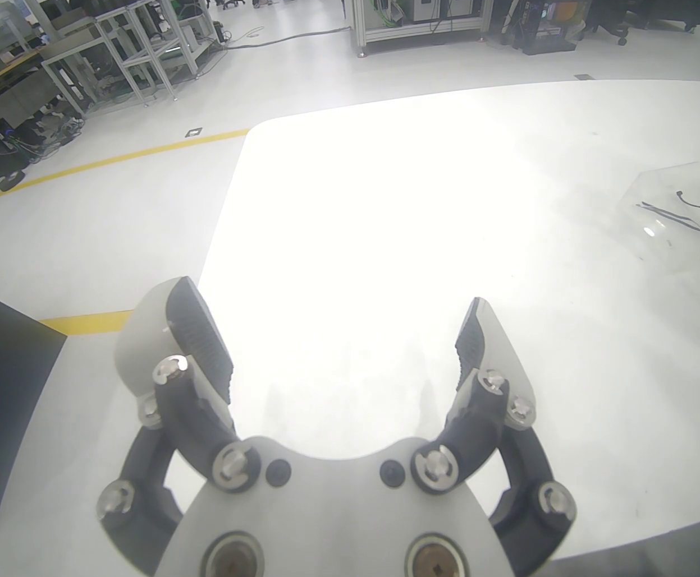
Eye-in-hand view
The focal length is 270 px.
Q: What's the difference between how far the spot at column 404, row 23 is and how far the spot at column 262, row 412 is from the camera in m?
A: Just about 2.18 meters.
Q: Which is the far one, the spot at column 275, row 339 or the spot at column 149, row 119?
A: Probably the spot at column 149, row 119.
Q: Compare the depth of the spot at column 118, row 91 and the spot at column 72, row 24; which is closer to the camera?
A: The spot at column 72, row 24 is in front.
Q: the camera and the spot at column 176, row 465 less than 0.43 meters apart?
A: Yes.
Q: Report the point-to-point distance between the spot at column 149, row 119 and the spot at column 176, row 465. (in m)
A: approx 3.36 meters
